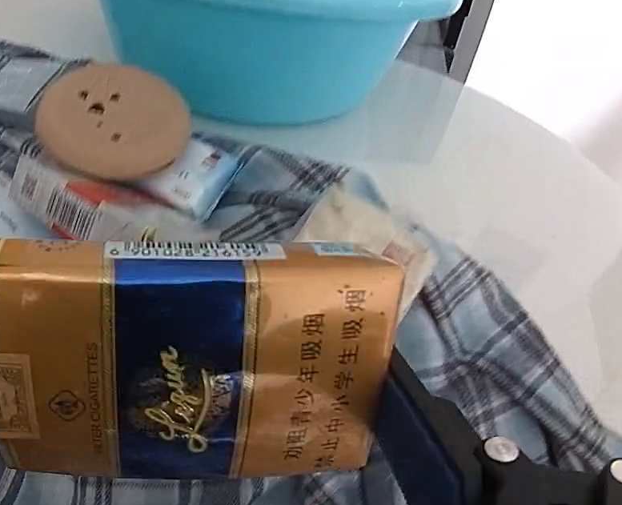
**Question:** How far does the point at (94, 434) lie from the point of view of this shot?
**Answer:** around 8.6 centimetres

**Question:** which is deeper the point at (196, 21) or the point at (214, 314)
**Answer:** the point at (196, 21)

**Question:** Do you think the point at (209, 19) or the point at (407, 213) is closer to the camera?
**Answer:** the point at (209, 19)

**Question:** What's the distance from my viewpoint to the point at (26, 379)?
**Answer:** around 7.9 centimetres

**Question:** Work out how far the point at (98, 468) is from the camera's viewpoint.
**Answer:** around 8.9 centimetres

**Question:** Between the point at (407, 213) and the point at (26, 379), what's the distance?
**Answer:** around 25.2 centimetres

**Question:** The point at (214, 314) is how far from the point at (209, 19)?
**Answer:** around 19.4 centimetres

